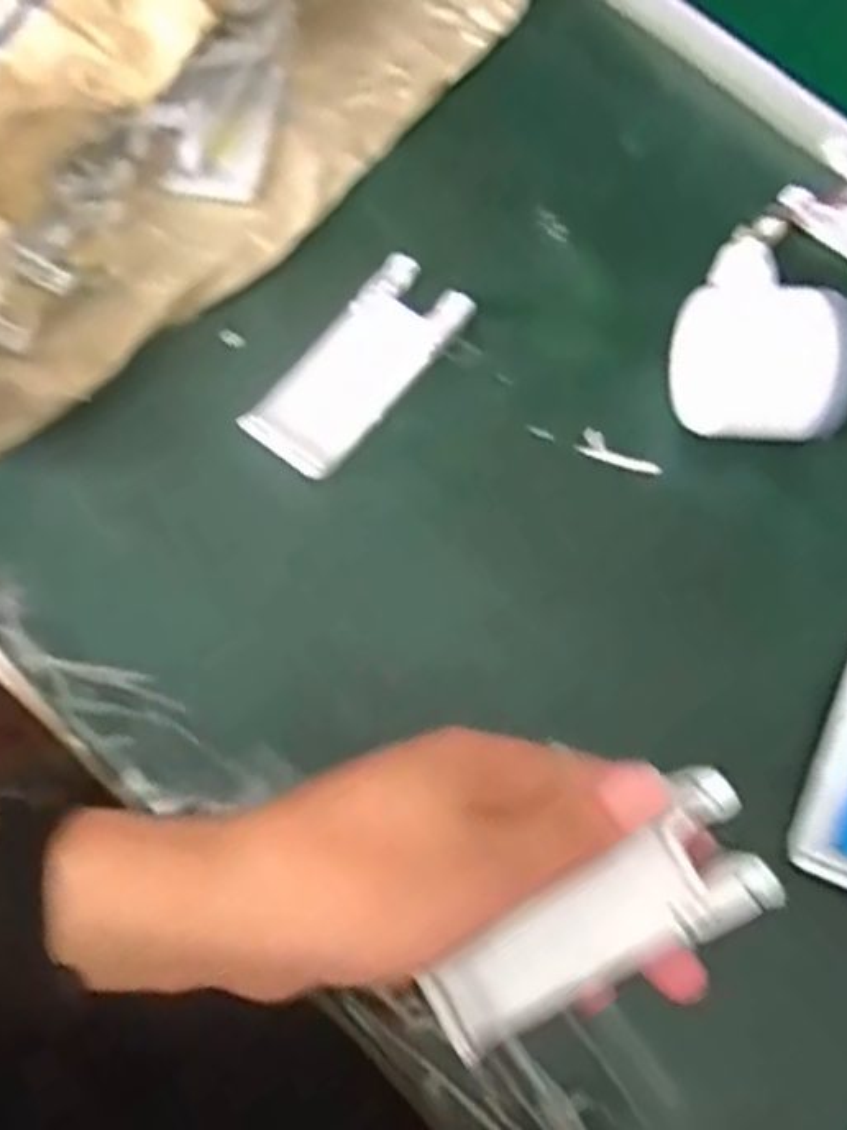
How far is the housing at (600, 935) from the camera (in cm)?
30.8
